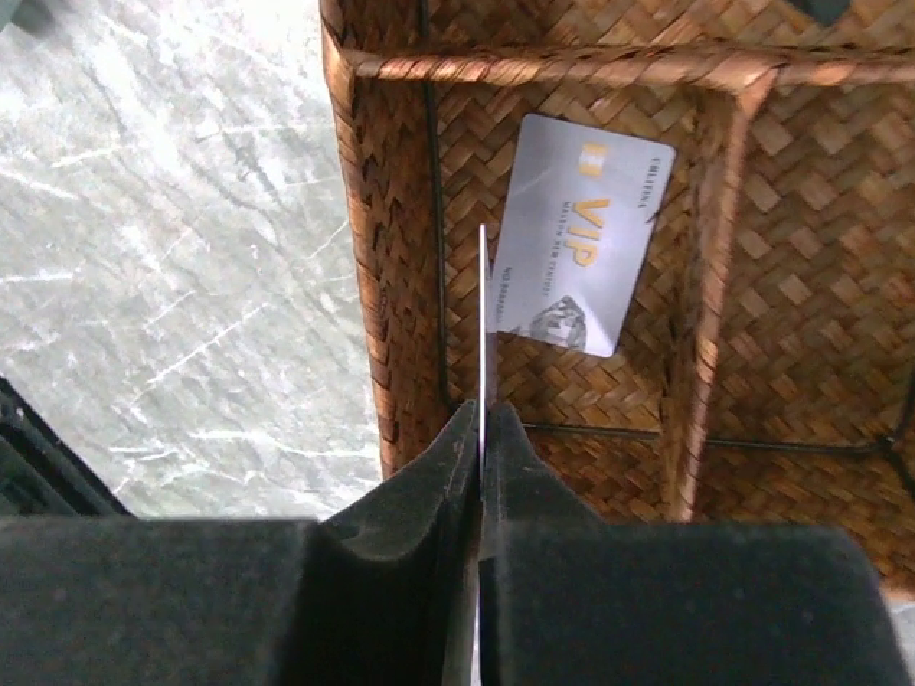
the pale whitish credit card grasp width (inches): 2.1
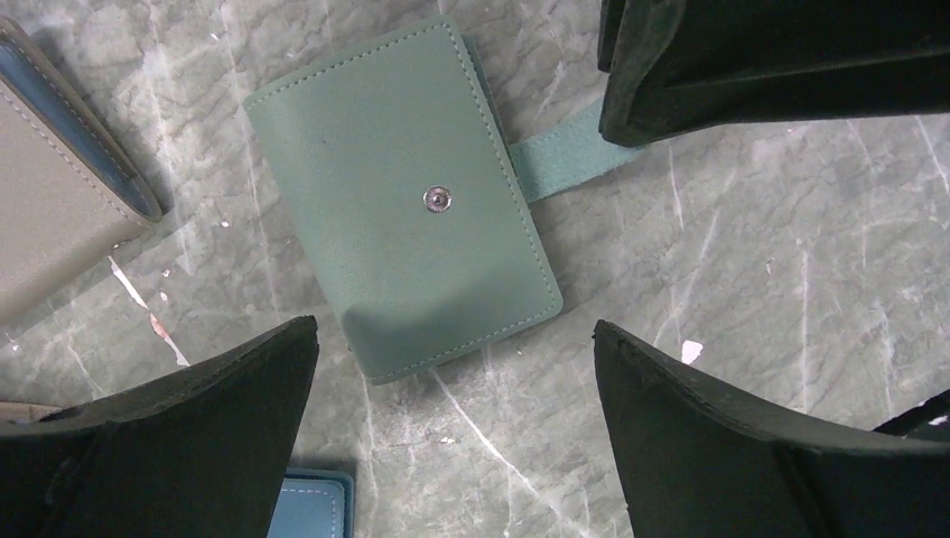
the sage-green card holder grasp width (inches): 2.9
